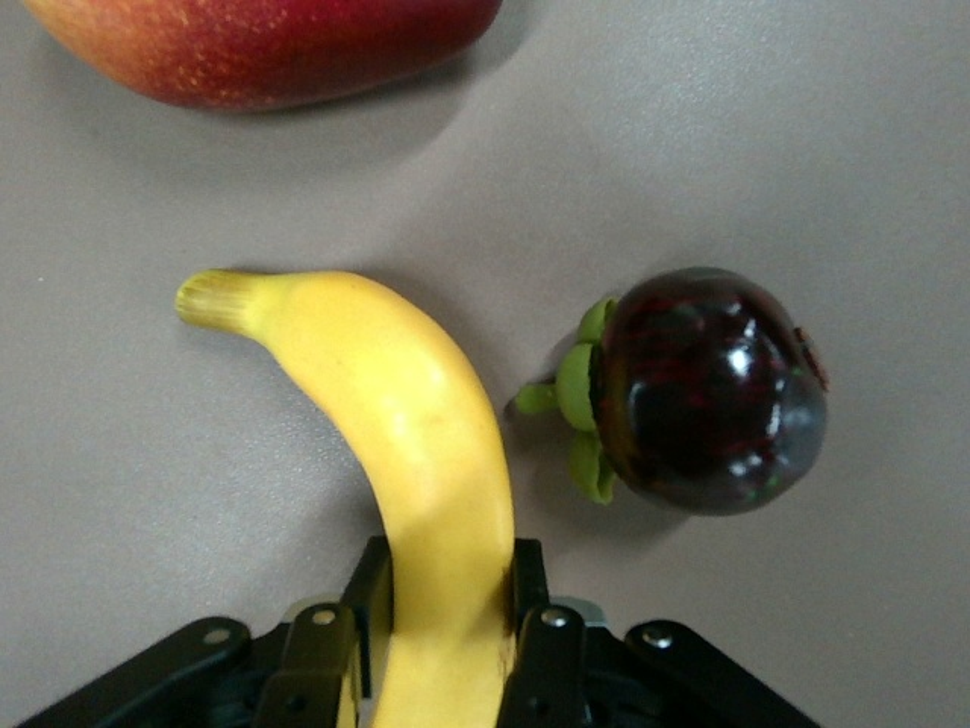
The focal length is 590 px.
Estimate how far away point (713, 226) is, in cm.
17.8
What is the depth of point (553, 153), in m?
0.18
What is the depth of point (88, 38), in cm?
13.7
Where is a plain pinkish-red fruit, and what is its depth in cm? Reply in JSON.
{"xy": [203, 53], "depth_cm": 13.4}
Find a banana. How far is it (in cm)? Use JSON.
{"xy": [385, 372], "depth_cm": 13.7}
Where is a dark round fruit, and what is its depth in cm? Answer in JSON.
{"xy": [708, 393], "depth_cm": 12.7}
